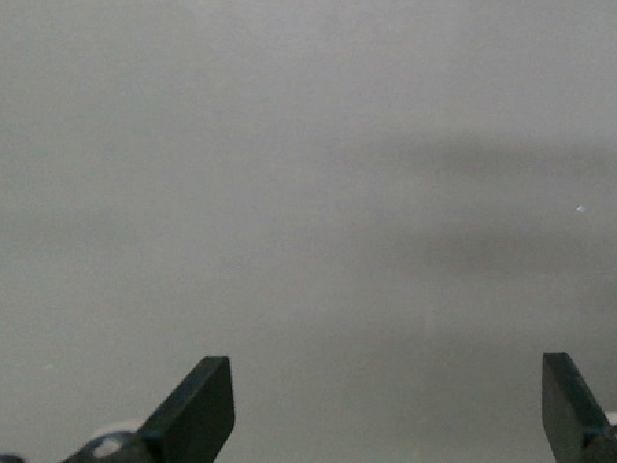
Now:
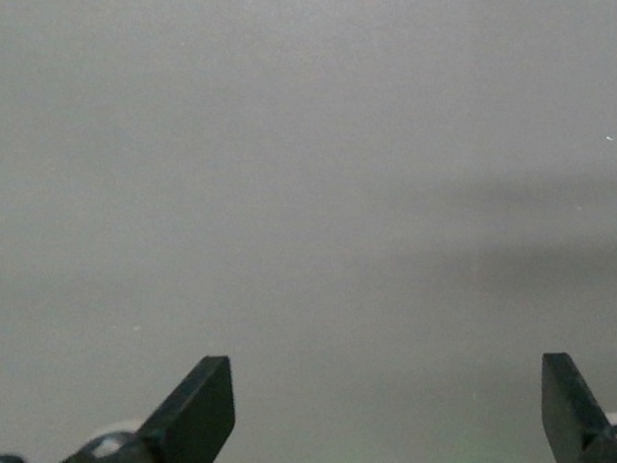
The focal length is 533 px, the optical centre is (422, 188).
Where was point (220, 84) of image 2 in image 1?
[165, 113]
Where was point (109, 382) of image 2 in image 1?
[13, 422]
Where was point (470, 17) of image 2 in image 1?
[450, 70]
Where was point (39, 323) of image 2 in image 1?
out of view
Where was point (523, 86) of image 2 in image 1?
[498, 148]
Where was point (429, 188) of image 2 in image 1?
[389, 244]
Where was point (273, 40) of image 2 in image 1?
[230, 72]
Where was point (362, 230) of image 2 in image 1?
[313, 282]
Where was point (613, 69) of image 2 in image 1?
[594, 139]
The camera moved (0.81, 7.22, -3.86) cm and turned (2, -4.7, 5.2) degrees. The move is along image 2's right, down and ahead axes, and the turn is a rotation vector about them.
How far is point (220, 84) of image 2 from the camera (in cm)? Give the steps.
Match in image 1: (165, 113)
Lens distortion: small
Without the rotation = (165, 113) rotated by (-2, 4.7, -5.2) degrees = (213, 155)
Disparity in y = 155 - 84 = 71 px
Pixels from centre = 155 - 188 = -33 px
Depth = (focal length * move down - pixels from centre * move ahead) / disparity = (533 * 7.22 - (-33) * (-3.86)) / 71 = (3848.26 - 127.38) / 71 = 3720.88 / 71 = 52.4 cm
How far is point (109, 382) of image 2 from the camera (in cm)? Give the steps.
Match in image 1: (13, 422)
Lens distortion: small
Without the rotation = (13, 422) rotated by (-2, 4.7, -5.2) degrees = (95, 464)
Disparity in y = 464 - 382 = 82 px
Pixels from centre = 464 - 188 = 276 px
Depth = (focal length * move down - pixels from centre * move ahead) / disparity = (533 * 7.22 - 276 * (-3.86)) / 82 = (3848.26 - (-1065.36)) / 82 = 4913.62 / 82 = 59.9 cm
